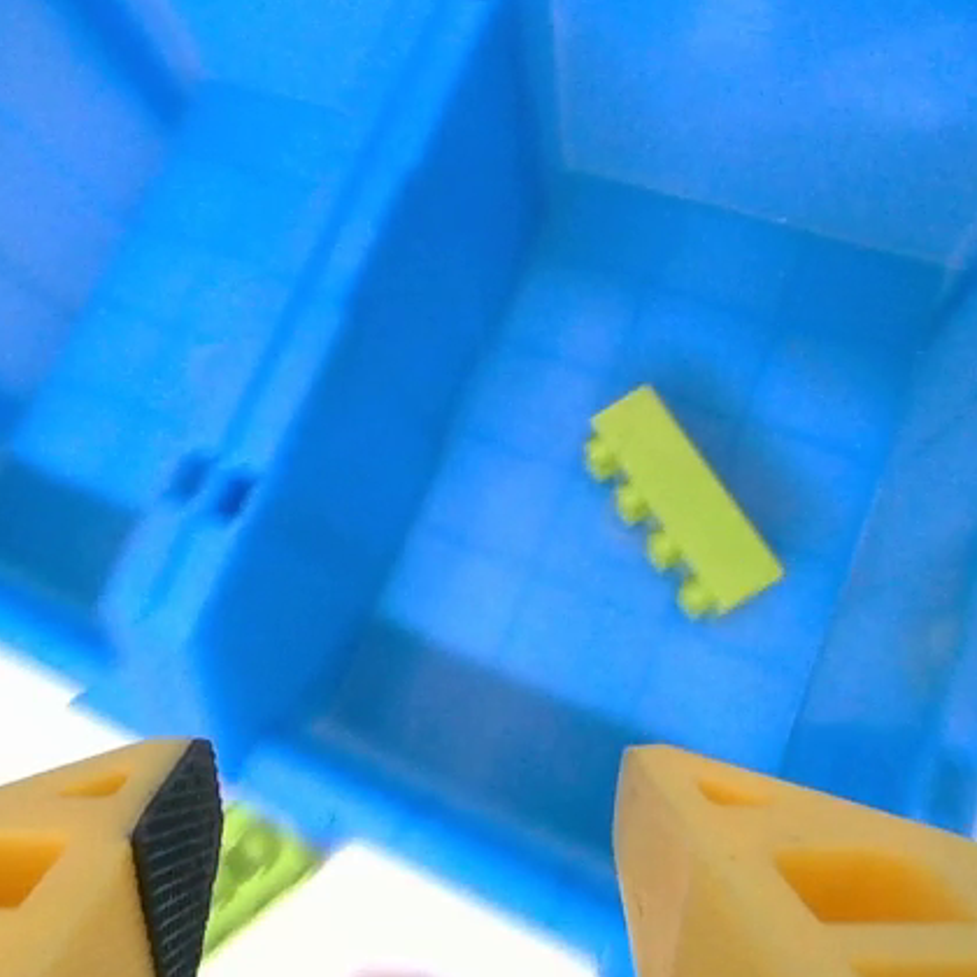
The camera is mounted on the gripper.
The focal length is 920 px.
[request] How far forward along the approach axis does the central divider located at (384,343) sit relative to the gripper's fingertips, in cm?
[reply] about 14.3 centimeters
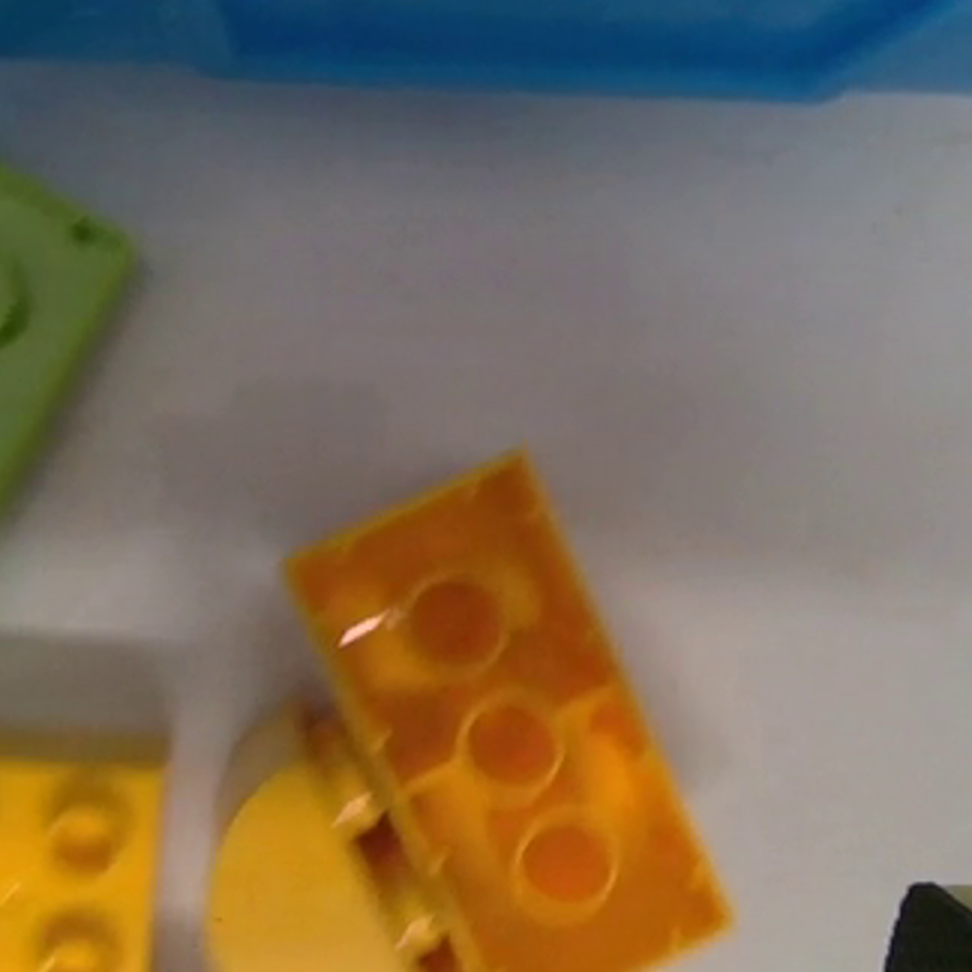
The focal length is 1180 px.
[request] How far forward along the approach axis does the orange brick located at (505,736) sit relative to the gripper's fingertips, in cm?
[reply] about 4.6 centimeters
